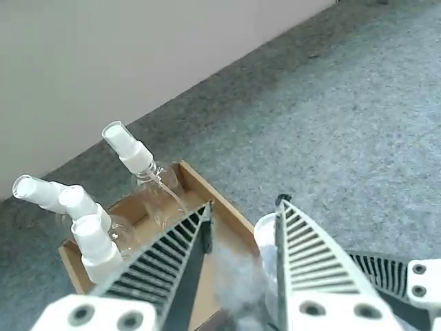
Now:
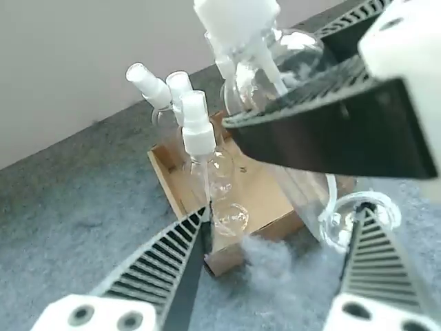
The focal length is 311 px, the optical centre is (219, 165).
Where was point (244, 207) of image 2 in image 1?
hidden
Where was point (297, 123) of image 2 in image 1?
on the gripper
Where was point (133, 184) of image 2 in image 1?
[47, 280]
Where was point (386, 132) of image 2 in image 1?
on the gripper
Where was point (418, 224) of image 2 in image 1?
hidden
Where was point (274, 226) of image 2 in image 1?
[204, 328]
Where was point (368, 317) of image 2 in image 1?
on the gripper
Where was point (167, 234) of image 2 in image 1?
on the gripper
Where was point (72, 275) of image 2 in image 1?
out of view
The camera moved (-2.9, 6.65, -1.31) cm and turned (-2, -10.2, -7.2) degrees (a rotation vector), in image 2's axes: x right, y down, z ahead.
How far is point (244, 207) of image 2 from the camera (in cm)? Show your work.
In image 1: hidden, so can't triangulate
Estimated depth: about 31.2 cm
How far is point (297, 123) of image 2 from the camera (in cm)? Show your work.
In image 1: it moves with the camera, so can't triangulate
Estimated depth: about 7.8 cm
